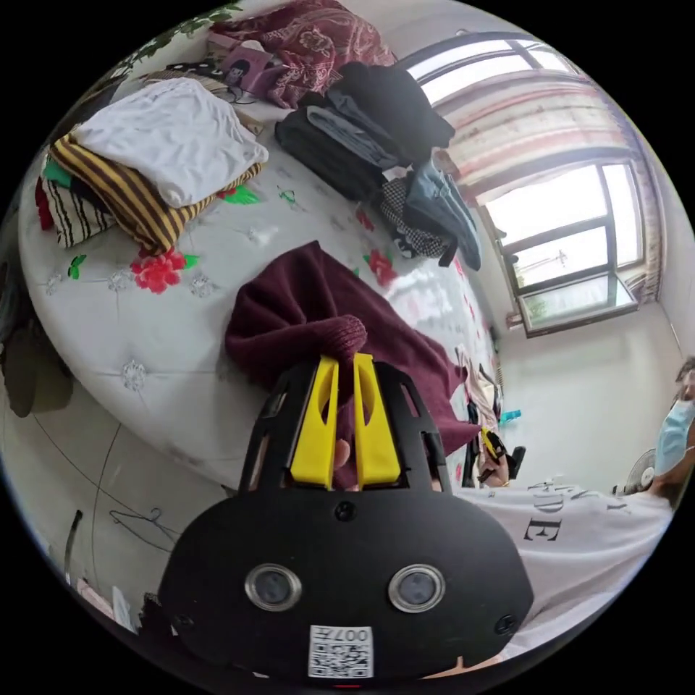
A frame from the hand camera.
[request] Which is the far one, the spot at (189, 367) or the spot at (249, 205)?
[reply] The spot at (249, 205)
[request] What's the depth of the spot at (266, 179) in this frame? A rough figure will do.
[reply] 33 cm
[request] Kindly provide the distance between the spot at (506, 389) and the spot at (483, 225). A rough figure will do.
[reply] 180 cm
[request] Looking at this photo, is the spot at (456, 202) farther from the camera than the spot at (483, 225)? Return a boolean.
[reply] False
